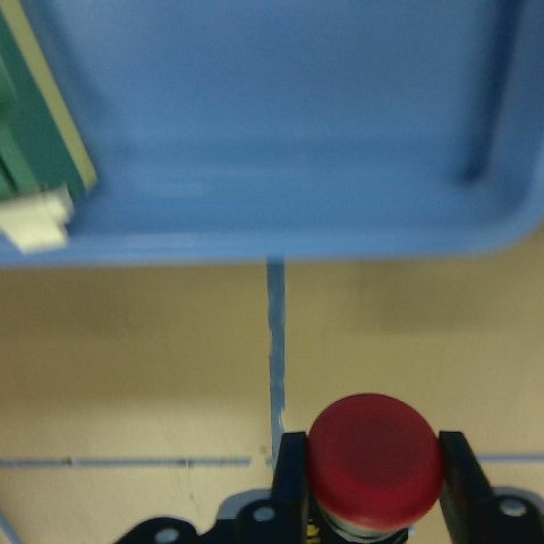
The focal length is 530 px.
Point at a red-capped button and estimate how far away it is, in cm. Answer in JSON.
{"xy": [374, 453], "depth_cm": 13.8}
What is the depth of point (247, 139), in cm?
24.9
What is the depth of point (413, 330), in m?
0.33
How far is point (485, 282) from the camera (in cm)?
31.1
